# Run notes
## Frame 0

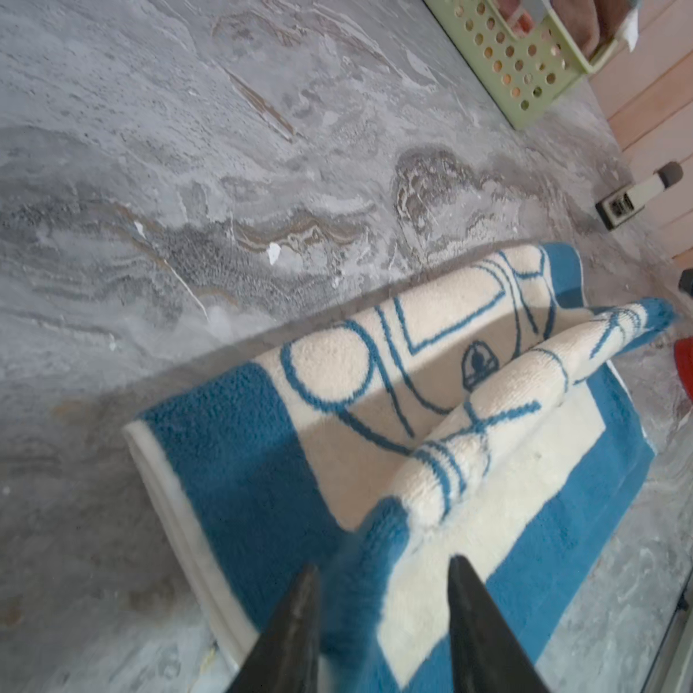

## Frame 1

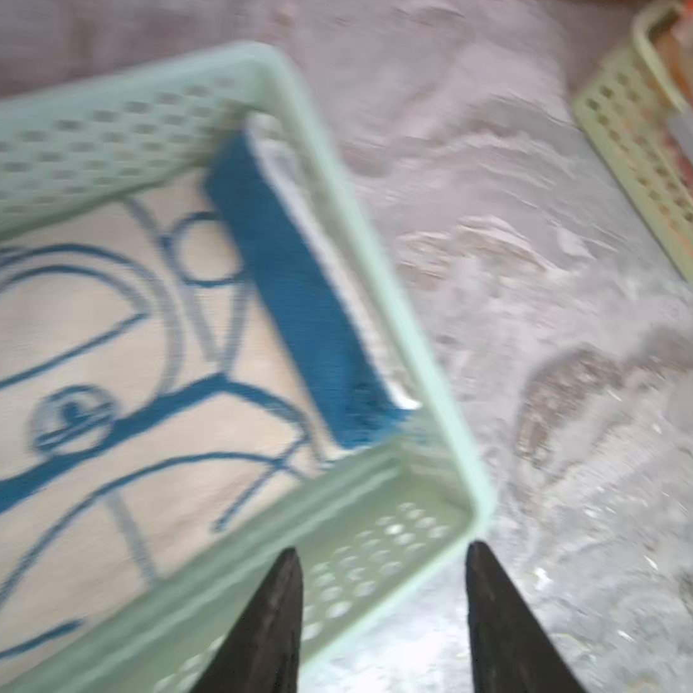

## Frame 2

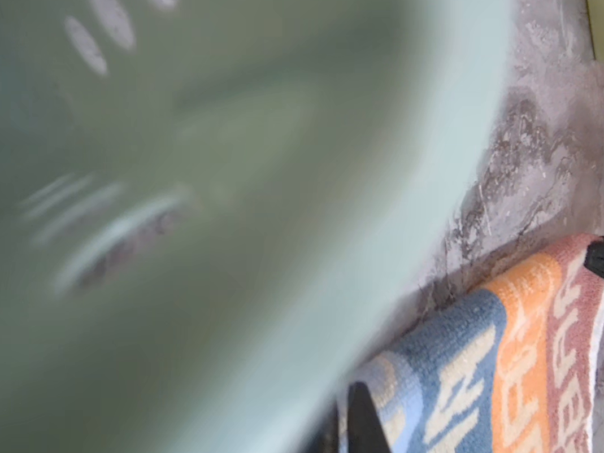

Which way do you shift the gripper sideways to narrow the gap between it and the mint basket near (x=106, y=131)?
Left.
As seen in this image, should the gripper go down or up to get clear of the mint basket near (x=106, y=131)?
Down.
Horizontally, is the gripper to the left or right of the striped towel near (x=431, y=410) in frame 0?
Left.
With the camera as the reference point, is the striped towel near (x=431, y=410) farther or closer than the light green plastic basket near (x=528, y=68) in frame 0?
Closer.
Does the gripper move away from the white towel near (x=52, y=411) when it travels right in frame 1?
Yes.
